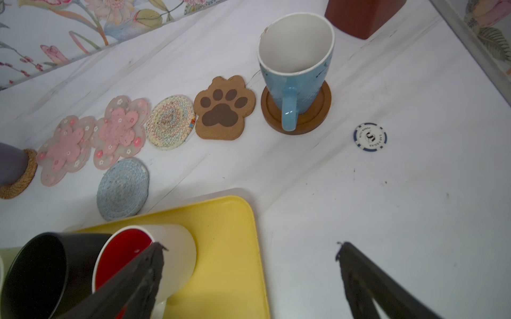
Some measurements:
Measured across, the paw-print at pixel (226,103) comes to 12 cm.
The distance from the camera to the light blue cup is 24 cm.
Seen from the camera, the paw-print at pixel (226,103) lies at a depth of 32 cm.
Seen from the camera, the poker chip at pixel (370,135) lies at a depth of 25 cm.
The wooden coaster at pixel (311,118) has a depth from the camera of 27 cm.
